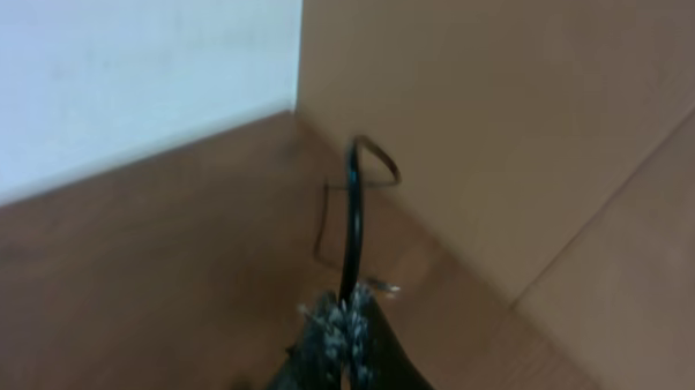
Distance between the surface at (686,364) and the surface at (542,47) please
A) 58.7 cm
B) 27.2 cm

B

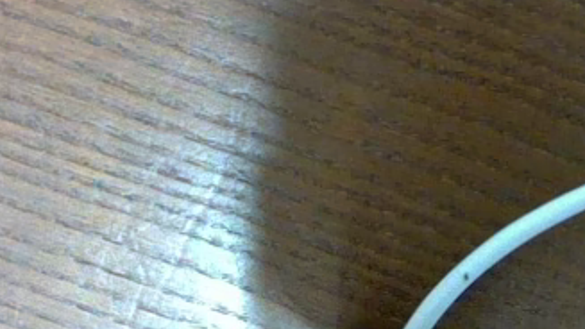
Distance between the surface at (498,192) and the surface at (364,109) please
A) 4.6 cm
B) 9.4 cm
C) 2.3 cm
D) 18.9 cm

C

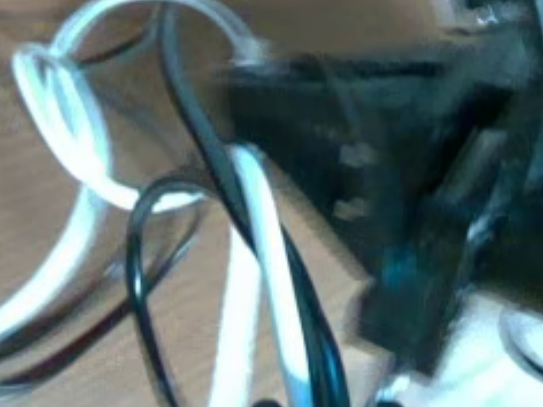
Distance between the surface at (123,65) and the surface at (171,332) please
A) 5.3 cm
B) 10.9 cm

B

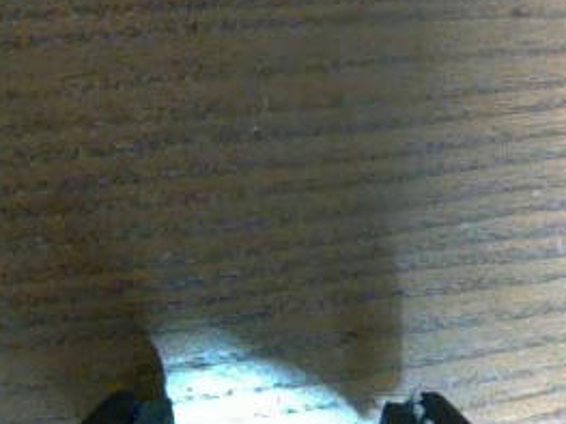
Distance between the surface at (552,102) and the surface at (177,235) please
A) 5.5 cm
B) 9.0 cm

A

